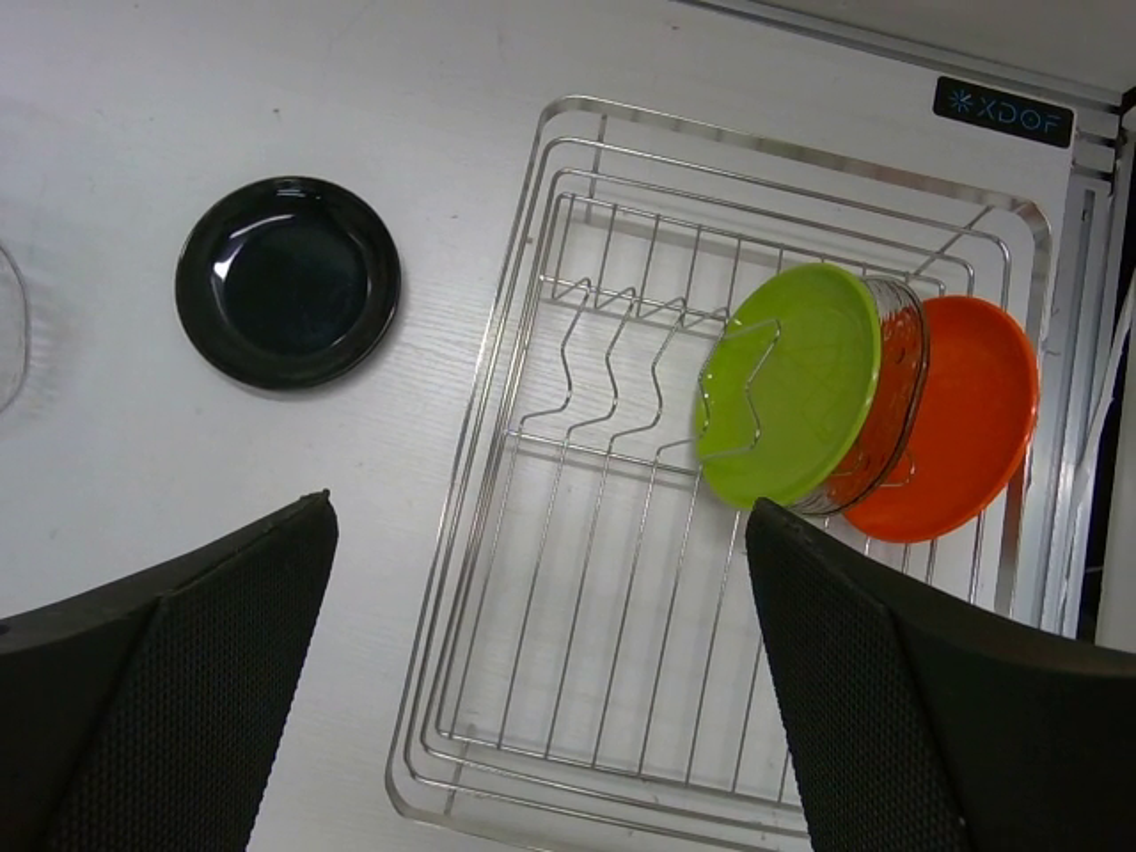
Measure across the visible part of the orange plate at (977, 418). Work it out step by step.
Actual size ≈ 13.6 cm
Edge pixels: (913, 542), (1000, 310)
Size in pixels = √((1000 − 913)² + (542 − 310)²) = 248 px
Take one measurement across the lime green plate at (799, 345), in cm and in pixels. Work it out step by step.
Actual size ≈ 14.7 cm
Edge pixels: (730, 503), (845, 272)
Size in pixels = √((845 − 730)² + (503 − 272)²) = 258 px
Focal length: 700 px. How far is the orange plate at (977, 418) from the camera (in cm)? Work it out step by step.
Distance = focal length × actual size / size in pixels = 700 × 13.6 / 248 = 38.4 cm
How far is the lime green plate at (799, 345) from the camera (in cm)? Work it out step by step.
Distance = focal length × actual size / size in pixels = 700 × 14.7 / 258 = 39.9 cm
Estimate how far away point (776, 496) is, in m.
0.384
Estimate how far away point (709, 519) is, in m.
0.477
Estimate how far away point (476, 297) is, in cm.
49.0
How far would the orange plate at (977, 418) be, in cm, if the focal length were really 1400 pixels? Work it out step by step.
Distance = focal length × actual size / size in pixels = 1400 × 13.6 / 248 = 76.8 cm
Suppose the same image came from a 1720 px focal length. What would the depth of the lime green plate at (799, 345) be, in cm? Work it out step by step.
Distance = focal length × actual size / size in pixels = 1720 × 14.7 / 258 = 98.0 cm
